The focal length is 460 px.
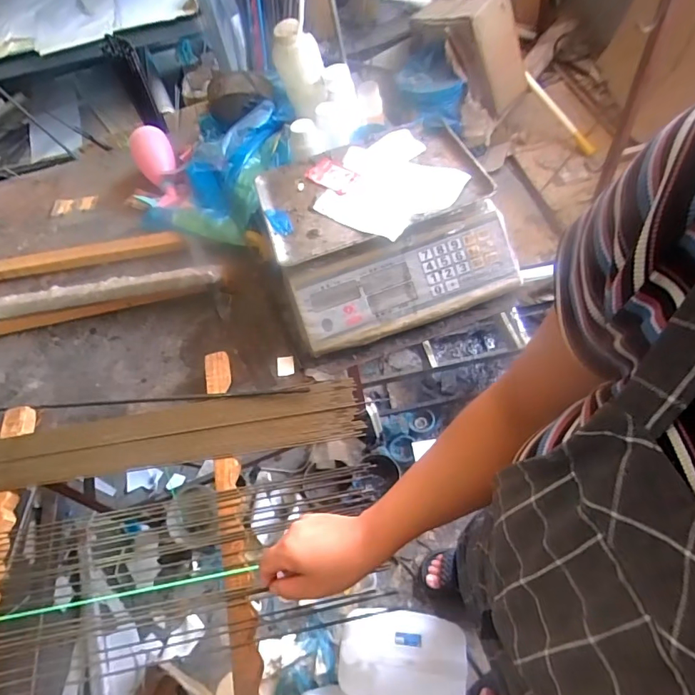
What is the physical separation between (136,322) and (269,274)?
243 millimetres

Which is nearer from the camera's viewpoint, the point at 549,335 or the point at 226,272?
the point at 549,335

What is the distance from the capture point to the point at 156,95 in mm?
1481

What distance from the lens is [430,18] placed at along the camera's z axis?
1.62 metres

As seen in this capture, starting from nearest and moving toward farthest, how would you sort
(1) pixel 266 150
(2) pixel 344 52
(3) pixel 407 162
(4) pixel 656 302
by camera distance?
(4) pixel 656 302 → (3) pixel 407 162 → (1) pixel 266 150 → (2) pixel 344 52

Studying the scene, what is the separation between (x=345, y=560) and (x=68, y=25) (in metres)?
1.63

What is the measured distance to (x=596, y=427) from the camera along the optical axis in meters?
0.24

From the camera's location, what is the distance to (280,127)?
94.5 cm

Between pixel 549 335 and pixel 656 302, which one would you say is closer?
pixel 656 302

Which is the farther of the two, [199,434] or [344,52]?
[344,52]

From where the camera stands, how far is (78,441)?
637mm

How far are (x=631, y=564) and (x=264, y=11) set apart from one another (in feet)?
6.02

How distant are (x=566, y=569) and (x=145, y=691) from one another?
1.34 metres

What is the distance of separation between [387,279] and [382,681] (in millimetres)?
762

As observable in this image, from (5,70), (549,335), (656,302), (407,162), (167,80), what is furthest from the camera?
(167,80)

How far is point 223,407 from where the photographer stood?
64.1 cm

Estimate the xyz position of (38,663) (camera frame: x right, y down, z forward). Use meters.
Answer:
(-0.841, 0.860, 1.263)

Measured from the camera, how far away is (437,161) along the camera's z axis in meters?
0.71

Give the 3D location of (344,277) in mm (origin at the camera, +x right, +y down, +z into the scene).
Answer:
(-5, -102, 672)

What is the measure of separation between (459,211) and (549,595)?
0.52m

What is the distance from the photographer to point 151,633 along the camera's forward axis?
120.4 cm

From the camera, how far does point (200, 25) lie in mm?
1301

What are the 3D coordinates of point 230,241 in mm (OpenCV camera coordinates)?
(-211, -190, 833)
